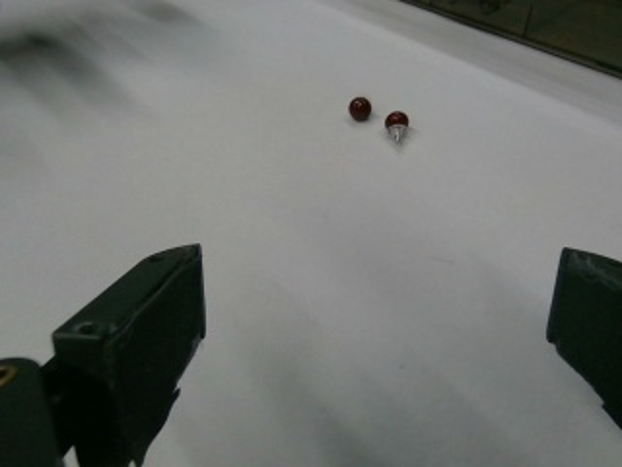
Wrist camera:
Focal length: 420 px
The depth of the spot at pixel [76, 308] is 17 cm.
From where the picture was taken, the spot at pixel [74, 228] is about 19 cm away.
In camera coordinates, the spot at pixel [434, 154] has a depth of 19 cm.
The distance between the camera and the spot at pixel [508, 207] comes out to 17 cm.
Depth comparison of the spot at pixel [364, 51] and the spot at pixel [280, 187]: the farther is the spot at pixel [364, 51].
The range from the camera to the spot at pixel [41, 168] is 23 cm.
